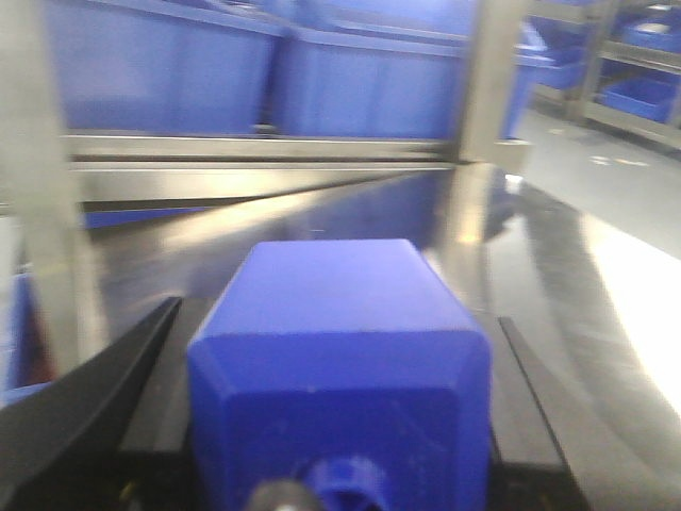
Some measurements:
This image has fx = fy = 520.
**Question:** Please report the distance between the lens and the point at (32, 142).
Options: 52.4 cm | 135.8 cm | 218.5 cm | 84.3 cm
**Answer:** 52.4 cm

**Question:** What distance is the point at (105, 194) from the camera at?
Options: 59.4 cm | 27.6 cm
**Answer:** 59.4 cm

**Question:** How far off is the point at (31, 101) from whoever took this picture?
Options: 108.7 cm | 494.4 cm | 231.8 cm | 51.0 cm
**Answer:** 51.0 cm

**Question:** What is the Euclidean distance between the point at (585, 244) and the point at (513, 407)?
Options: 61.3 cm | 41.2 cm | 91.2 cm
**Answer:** 61.3 cm

